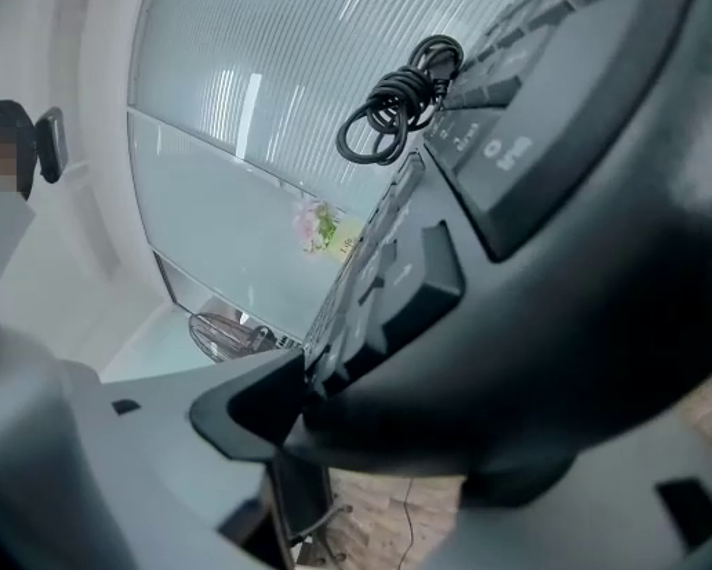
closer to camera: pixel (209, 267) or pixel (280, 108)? pixel (280, 108)
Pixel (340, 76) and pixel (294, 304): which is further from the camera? pixel (294, 304)
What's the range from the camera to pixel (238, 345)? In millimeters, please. 1054
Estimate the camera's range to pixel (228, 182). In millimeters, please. 748
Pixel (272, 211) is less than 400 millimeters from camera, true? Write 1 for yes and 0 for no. 0
